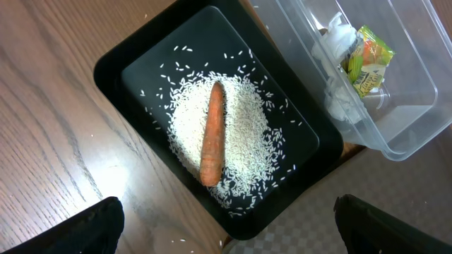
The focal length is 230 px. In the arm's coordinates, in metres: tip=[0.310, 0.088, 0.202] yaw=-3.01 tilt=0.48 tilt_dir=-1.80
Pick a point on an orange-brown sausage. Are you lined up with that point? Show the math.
Orange-brown sausage: at (212, 134)
Spot straight below the gripper: (197, 151)
Error right in the picture ≈ 0.016 m
Error up in the picture ≈ 0.023 m
Picture right, in the arm's axes = (cos(yaw), sin(yaw)) = (cos(-3.01), sin(-3.01)) = (-0.991, -0.131)
Picture up, in the arm's axes = (-sin(yaw), cos(yaw)) = (0.131, -0.991)
Move = error right × picture right + error up × picture up = 0.016 × (-0.991, -0.131) + 0.023 × (0.131, -0.991) = (-0.013, -0.025) m
Target = tip + move = (0.310, 0.088) + (-0.013, -0.025) = (0.297, 0.063) m
Distance to move = √((-0.013)² + (-0.025)²) = 0.028 m
Lined up (within 0.02 m)? 0.028 ≥ 0.02, so no
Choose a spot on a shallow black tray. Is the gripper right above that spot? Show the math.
Shallow black tray: at (113, 63)
Spot straight below the gripper: (197, 151)
Error right in the picture ≈ -0.098 m
Error up in the picture ≈ 0.104 m
Picture right, in the arm's axes = (cos(yaw), sin(yaw)) = (cos(-3.01), sin(-3.01)) = (-0.991, -0.131)
Picture up, in the arm's axes = (-sin(yaw), cos(yaw)) = (0.131, -0.991)
Move = error right × picture right + error up × picture up = -0.098 × (-0.991, -0.131) + 0.104 × (0.131, -0.991) = (0.111, -0.090) m
Target = tip + move = (0.310, 0.088) + (0.111, -0.090) = (0.421, -0.002) m
Distance to move = √(0.111² + (-0.090)²) = 0.143 m
Lined up (within 0.02 m)? 0.143 ≥ 0.02, so no
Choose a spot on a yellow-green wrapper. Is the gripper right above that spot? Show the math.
Yellow-green wrapper: at (369, 60)
Spot straight below the gripper: (197, 151)
Error right in the picture ≈ 0.207 m
Error up in the picture ≈ 0.118 m
Picture right, in the arm's axes = (cos(yaw), sin(yaw)) = (cos(-3.01), sin(-3.01)) = (-0.991, -0.131)
Picture up, in the arm's axes = (-sin(yaw), cos(yaw)) = (0.131, -0.991)
Move = error right × picture right + error up × picture up = 0.207 × (-0.991, -0.131) + 0.118 × (0.131, -0.991) = (-0.190, -0.144) m
Target = tip + move = (0.310, 0.088) + (-0.190, -0.144) = (0.120, -0.056) m
Distance to move = √((-0.190)² + (-0.144)²) = 0.238 m
Lined up (within 0.02 m)? 0.238 ≥ 0.02, so no
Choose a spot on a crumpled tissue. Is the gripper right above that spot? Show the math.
Crumpled tissue: at (339, 99)
Spot straight below the gripper: (197, 151)
Error right in the picture ≈ 0.158 m
Error up in the picture ≈ 0.066 m
Picture right, in the arm's axes = (cos(yaw), sin(yaw)) = (cos(-3.01), sin(-3.01)) = (-0.991, -0.131)
Picture up, in the arm's axes = (-sin(yaw), cos(yaw)) = (0.131, -0.991)
Move = error right × picture right + error up × picture up = 0.158 × (-0.991, -0.131) + 0.066 × (0.131, -0.991) = (-0.148, -0.086) m
Target = tip + move = (0.310, 0.088) + (-0.148, -0.086) = (0.162, 0.002) m
Distance to move = √((-0.148)² + (-0.086)²) = 0.171 m
Lined up (within 0.02 m)? 0.171 ≥ 0.02, so no
